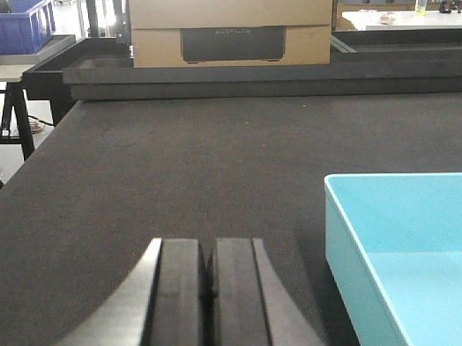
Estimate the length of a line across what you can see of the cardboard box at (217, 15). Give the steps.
Actual span ≈ 45.3 cm
Opposite edges: (130, 17), (330, 14)
Span in pixels = √((330 − 130)² + (17 − 14)²) = 200 px
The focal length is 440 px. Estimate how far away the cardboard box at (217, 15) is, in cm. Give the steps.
Depth = focal length × actual span / span in pixels = 440 × 45.3 / 200 = 99.7 cm
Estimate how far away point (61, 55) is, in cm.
162.9
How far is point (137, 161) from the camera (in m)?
0.761
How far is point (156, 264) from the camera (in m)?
0.102
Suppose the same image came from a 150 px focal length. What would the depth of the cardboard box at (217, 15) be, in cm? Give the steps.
Depth = focal length × actual span / span in pixels = 150 × 45.3 / 200 = 34.0 cm
